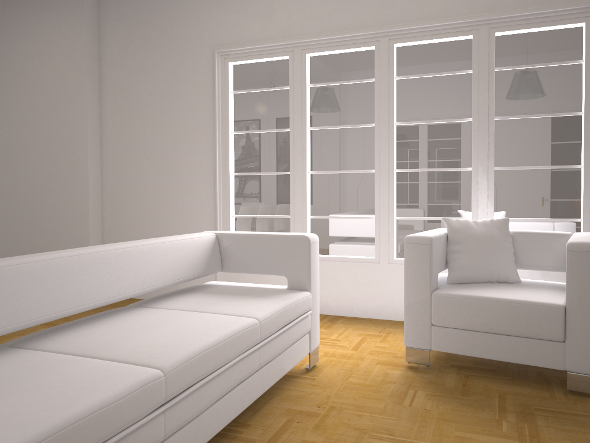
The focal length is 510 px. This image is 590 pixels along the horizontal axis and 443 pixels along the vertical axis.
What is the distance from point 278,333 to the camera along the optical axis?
103 inches

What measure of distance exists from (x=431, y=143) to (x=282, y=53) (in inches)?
62.9

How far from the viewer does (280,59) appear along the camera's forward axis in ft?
15.7

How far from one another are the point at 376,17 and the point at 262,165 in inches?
65.8

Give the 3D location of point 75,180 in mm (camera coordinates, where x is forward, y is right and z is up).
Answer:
(5449, -2338, 325)

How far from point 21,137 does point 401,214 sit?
14.0ft

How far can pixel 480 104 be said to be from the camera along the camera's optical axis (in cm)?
412

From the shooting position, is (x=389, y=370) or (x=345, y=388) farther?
(x=389, y=370)

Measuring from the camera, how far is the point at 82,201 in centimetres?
543

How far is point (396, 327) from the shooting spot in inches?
166

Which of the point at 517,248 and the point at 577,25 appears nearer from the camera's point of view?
the point at 517,248

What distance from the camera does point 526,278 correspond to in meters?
4.04

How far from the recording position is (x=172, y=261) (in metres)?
2.85

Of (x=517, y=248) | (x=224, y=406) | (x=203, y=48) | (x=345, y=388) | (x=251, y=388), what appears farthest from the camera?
(x=203, y=48)

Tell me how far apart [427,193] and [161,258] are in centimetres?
247

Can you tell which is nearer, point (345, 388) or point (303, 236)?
point (345, 388)

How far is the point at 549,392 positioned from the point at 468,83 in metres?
2.46

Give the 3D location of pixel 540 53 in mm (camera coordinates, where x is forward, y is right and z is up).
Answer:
(3994, 1917, 1230)

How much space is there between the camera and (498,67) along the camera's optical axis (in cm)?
410

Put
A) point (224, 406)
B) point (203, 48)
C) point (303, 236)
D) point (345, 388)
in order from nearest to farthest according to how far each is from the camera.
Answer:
point (224, 406) < point (345, 388) < point (303, 236) < point (203, 48)

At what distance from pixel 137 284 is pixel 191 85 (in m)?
3.03

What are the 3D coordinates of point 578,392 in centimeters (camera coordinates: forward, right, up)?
(282, 156, -100)

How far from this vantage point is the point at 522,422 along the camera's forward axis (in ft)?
8.05
